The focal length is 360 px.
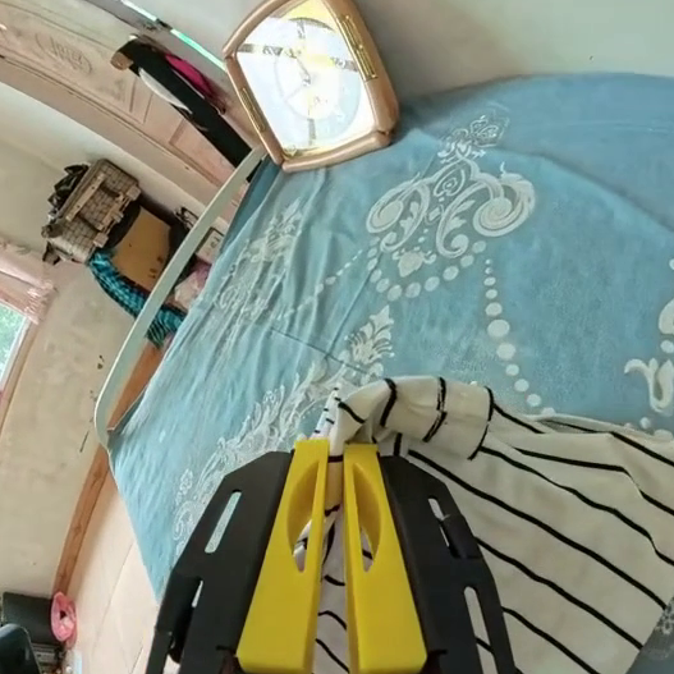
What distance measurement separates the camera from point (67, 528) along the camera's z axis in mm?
2495

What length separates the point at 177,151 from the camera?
5.287 feet

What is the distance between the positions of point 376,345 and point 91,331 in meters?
2.91

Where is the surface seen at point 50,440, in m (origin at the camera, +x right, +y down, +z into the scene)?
(-2.435, 0.680, 2.394)

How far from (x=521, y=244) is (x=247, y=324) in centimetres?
43.6

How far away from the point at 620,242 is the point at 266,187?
0.82 meters

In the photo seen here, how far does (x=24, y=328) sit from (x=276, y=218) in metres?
2.68

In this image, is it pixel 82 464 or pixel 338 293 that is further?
pixel 82 464

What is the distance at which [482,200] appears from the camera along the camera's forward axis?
15.70 inches

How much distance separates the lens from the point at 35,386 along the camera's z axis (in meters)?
2.28

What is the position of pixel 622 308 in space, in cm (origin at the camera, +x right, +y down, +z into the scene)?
(21.6, -3.8, 23.4)

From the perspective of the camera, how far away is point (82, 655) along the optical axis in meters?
1.69

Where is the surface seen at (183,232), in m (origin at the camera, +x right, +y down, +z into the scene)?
(-0.938, -0.704, 2.184)

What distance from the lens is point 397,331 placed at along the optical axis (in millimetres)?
375

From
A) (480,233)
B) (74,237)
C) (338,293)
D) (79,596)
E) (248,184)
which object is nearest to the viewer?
(480,233)

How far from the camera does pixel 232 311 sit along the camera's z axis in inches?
26.88

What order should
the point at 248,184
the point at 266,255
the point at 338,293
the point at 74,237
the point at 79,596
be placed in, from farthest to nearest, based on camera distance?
the point at 79,596 > the point at 74,237 > the point at 248,184 > the point at 266,255 > the point at 338,293

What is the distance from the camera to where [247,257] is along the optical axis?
0.78 m

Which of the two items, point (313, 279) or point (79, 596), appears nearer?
point (313, 279)

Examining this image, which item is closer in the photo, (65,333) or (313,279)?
(313,279)

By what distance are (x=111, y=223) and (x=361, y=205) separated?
1835 millimetres

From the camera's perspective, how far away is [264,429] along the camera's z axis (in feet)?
1.41

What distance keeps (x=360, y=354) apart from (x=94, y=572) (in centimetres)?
321.8
